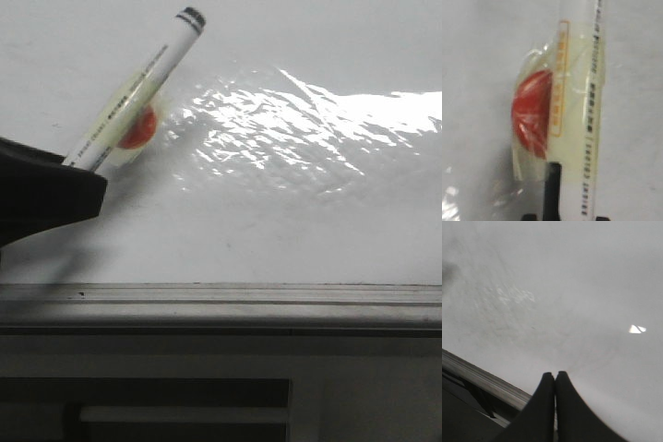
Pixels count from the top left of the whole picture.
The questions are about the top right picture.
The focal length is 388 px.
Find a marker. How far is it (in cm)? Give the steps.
Pixel: (578, 118)
Edges: (547, 147), (597, 151)
Apparent span = sqrt((597 - 547)^2 + (151 - 147)^2) = 50 px
Real span ≈ 1.4 cm
Depth = focal length * real span / apparent span = 388 * 1.4 / 50 = 10.9 cm
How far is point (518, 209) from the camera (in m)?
0.156
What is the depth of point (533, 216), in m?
0.113
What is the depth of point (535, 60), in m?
0.123
